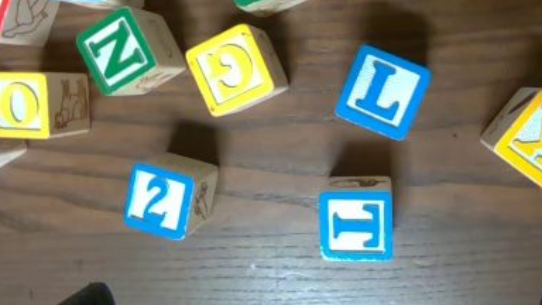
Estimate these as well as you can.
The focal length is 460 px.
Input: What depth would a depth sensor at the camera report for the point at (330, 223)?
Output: 18.9 centimetres
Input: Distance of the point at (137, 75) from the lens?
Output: 20.1 centimetres
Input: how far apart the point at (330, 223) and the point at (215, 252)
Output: 7.5 centimetres
